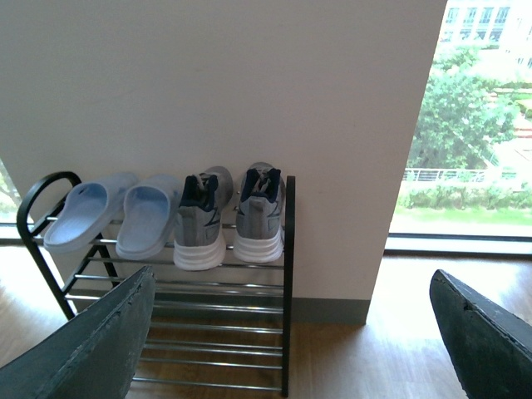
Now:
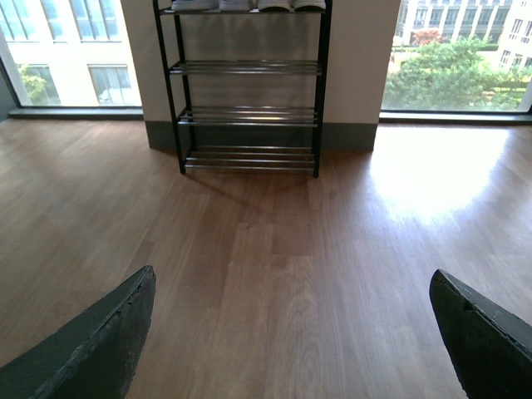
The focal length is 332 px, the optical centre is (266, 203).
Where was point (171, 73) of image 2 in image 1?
hidden
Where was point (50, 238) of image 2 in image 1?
hidden
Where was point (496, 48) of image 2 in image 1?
[497, 47]
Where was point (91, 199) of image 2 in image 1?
hidden
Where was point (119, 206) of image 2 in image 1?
hidden
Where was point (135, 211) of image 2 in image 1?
hidden
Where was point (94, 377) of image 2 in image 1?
on the gripper
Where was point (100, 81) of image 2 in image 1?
hidden
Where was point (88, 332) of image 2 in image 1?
on the gripper
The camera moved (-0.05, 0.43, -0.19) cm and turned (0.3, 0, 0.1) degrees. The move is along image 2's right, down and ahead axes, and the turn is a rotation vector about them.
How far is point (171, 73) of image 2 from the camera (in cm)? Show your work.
In image 1: hidden, so can't triangulate
Depth by eye ≈ 112.1 cm
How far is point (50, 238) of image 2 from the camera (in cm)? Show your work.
In image 1: hidden, so can't triangulate
Depth by eye ≈ 92.5 cm
